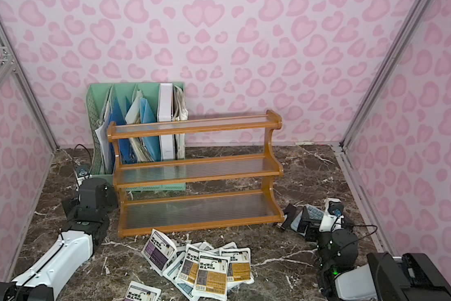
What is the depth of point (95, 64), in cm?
101.1
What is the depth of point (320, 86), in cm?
107.5
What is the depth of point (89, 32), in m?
0.93
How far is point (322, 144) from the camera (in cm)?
125.5
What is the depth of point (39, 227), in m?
1.01
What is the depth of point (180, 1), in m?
0.87
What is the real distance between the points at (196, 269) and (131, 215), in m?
0.32
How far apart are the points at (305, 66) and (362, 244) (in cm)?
60.2
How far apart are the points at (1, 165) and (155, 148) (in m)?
0.48
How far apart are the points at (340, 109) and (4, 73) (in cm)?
114.0
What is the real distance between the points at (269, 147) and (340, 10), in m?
0.44
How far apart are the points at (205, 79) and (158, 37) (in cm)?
21.1
